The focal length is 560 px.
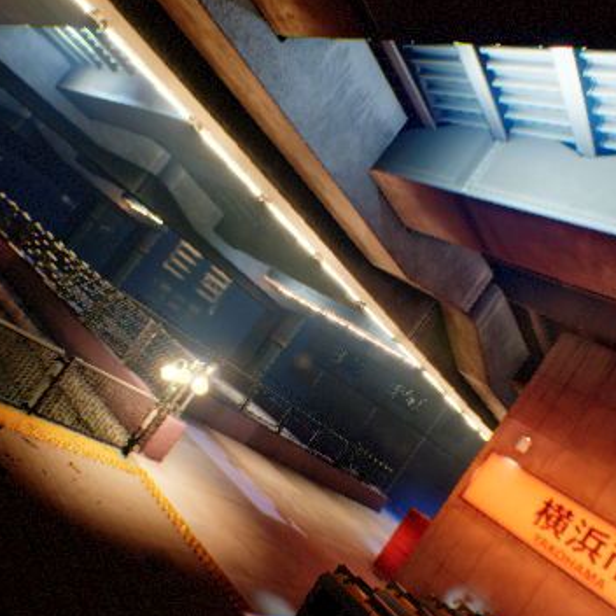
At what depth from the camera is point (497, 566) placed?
45.1 feet

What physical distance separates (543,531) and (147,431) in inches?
391

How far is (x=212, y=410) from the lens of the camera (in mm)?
19009

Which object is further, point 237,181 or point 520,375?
point 237,181

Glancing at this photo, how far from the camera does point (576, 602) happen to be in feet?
40.6

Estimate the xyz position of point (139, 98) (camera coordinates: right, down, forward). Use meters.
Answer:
(-6.17, -7.59, 21.80)

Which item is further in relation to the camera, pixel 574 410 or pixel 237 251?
pixel 237 251

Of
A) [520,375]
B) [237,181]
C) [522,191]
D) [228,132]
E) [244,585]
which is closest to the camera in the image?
[244,585]

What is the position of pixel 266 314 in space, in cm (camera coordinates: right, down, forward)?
(-313, 66, 4425)

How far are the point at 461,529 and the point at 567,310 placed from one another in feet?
23.6

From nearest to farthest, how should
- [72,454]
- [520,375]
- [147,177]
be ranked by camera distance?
[72,454] → [520,375] → [147,177]

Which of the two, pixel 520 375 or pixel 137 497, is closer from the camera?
pixel 137 497

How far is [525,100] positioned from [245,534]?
9.47 metres

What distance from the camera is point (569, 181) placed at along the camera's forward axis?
30.7 feet

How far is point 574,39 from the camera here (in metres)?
6.04

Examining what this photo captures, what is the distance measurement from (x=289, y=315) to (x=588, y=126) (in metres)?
35.1

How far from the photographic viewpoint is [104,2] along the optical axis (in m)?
9.87

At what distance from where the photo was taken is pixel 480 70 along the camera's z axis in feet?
31.1

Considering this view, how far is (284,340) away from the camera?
142ft

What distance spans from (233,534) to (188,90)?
328 inches

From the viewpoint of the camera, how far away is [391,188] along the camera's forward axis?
1247cm

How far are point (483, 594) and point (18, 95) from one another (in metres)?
29.5

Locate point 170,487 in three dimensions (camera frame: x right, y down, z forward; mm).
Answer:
(-2593, 3444, 10519)
